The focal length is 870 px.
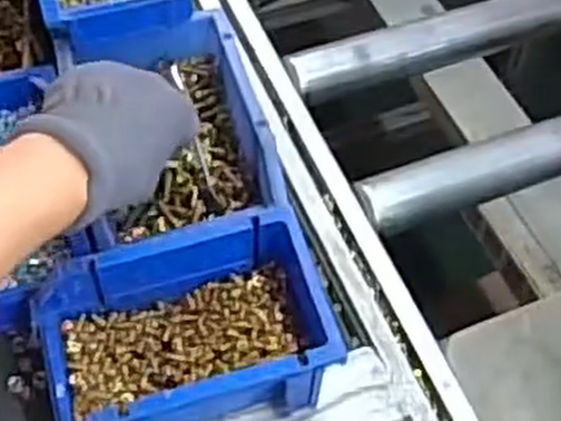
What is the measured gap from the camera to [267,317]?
52.2 cm

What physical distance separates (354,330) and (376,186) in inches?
6.07

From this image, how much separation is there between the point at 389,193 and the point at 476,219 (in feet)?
1.021

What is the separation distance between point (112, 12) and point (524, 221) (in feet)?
1.723

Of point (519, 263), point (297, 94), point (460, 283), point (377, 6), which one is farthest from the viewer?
point (460, 283)

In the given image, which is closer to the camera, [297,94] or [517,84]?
[297,94]

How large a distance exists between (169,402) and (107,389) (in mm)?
58

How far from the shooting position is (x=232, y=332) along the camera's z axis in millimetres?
522

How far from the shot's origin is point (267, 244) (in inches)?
21.19

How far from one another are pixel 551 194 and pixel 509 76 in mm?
638

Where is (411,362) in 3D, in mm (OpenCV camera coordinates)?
(87, 100, 575)

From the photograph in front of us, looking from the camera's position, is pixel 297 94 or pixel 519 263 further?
pixel 519 263

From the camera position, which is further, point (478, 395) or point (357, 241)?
point (357, 241)

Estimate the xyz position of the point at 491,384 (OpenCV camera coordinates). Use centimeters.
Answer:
(13.6, 11.2, 55.9)

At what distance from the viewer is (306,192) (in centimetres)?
64.9

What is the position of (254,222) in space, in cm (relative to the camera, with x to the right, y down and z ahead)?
(-1.5, 0.7, 51.2)

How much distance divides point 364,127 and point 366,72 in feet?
2.442

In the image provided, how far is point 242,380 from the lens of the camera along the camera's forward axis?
46.2 cm

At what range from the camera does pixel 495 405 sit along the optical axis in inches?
21.67

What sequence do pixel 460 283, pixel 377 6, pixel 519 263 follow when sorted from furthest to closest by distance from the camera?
1. pixel 460 283
2. pixel 377 6
3. pixel 519 263

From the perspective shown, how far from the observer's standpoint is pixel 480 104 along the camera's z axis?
102.5 cm

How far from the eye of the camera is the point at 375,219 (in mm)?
668

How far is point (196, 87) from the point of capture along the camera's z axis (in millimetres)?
630
